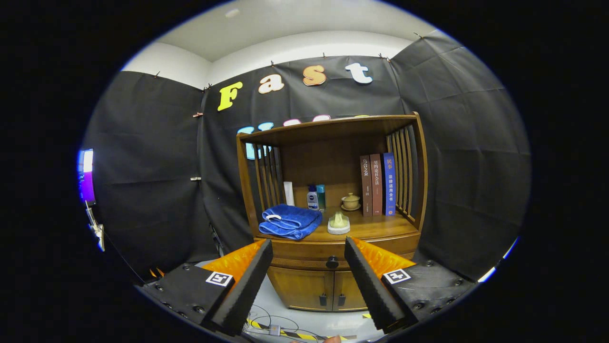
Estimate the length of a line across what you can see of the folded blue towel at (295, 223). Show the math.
Physical size ≈ 19.5 cm
Edge pixels: (262, 217), (317, 227)
Size in pixels = √((317 - 262)² + (227 - 217)²) = 56 px
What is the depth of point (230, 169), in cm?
116.7
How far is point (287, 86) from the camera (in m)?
1.089
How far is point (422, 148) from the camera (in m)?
0.345
